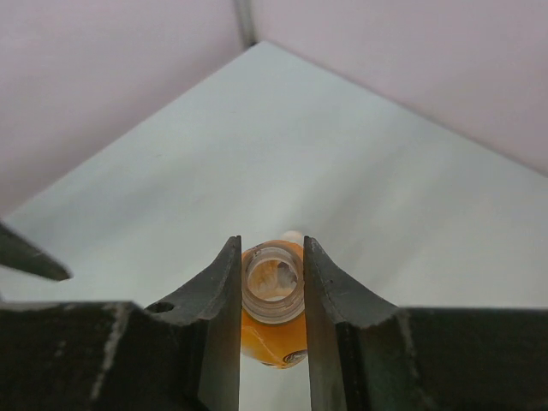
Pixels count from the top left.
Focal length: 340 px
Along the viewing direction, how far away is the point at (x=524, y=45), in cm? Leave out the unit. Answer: 42.0
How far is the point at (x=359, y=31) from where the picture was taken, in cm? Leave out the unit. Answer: 58.2
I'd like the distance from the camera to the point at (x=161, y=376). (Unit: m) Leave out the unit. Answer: 0.051
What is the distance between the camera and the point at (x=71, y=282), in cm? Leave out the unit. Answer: 49.9
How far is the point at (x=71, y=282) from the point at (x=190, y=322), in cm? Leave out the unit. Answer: 53.7
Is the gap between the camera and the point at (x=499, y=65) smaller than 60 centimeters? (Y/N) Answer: Y
